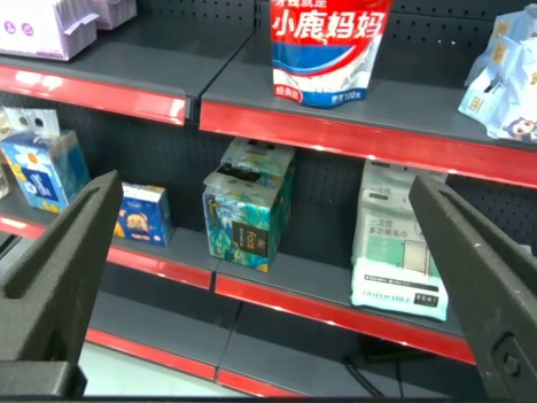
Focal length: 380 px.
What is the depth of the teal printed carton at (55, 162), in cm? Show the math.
Real size: about 14.6 cm
Endpoints: (18, 181), (80, 151)
Size in the image = sqrt((80 - 18)^2 + (181 - 151)^2) = 69 px
Depth = focal length * real size / size in the image = 380 * 14.6 / 69 = 80.4 cm
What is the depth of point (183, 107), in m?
0.520
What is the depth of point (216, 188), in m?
0.665
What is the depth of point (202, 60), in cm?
59.8
